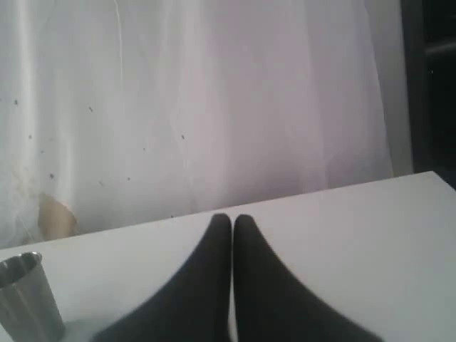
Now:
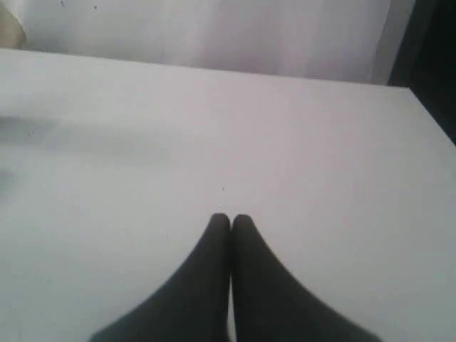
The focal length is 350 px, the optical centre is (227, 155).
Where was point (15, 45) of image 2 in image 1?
[68, 231]
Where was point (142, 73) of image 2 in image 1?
[180, 227]
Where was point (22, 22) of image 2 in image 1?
[71, 208]
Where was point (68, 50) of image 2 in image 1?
[112, 221]
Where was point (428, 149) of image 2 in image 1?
out of view
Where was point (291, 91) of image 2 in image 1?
[320, 208]
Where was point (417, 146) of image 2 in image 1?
out of view
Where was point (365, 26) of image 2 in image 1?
[368, 128]
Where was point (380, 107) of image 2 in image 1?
[412, 203]
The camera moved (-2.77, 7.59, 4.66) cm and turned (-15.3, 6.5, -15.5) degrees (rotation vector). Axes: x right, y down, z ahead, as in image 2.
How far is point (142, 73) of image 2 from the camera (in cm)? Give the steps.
In image 1: (180, 227)
Lens distortion: small
Corrected for the turn = (180, 227) rotated by (15.3, -6.5, 15.5) degrees = (135, 113)
Disparity in y = 113 - 73 = 40 px
Pixels from centre = 113 - 155 = -42 px
Depth = (focal length · move down - pixels from centre · move ahead) / disparity = (350 · 7.59 - (-42) · 4.66) / 40 = (2656.5 - (-195.72)) / 40 = 2852.22 / 40 = 71.3 cm
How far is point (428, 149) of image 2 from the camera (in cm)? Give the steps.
In image 1: out of view, so can't triangulate
Depth ≈ 52.3 cm
